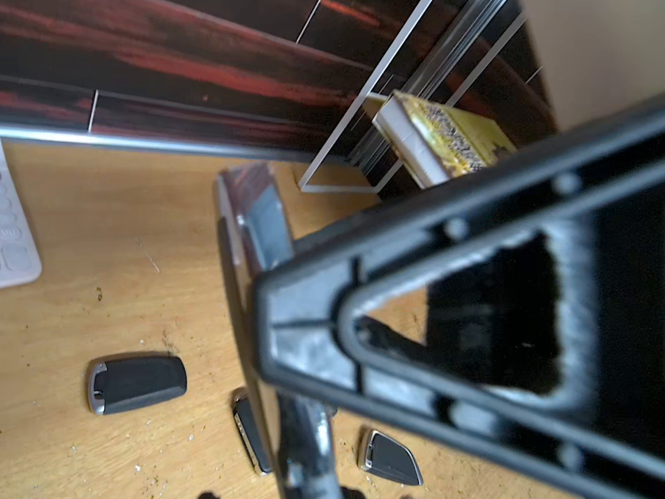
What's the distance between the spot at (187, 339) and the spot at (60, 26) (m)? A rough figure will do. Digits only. 0.31
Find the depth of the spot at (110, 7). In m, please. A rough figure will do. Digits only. 0.37
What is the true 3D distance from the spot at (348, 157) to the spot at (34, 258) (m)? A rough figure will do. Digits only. 0.58
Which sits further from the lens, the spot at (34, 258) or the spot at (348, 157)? spot at (348, 157)
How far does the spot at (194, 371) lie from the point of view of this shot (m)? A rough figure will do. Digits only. 0.33
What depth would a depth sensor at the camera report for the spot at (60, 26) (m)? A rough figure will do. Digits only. 0.36
